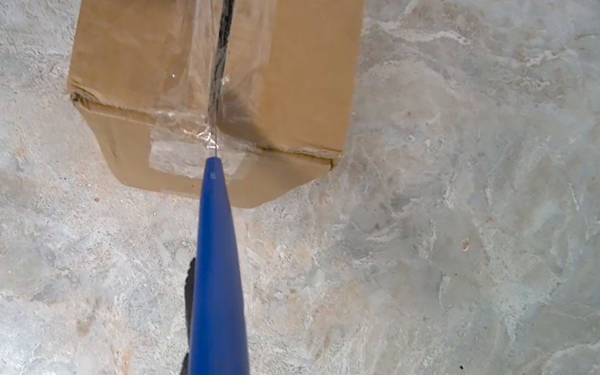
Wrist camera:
the blue utility knife at (215, 303) to the counter at (535, 272) straight line	0.414 meters.
camera range to the spot at pixel (531, 322)	0.426 meters.
line length the spot at pixel (494, 128) to the spot at pixel (286, 364)	0.285 meters.
straight-line distance the spot at pixel (404, 286) to the spot at pixel (109, 319)	0.254 meters.
farther from camera (the counter at (535, 272) vs the blue utility knife at (215, 303))	The counter.
camera-to-spot at pixel (83, 198) distance	0.296 meters.
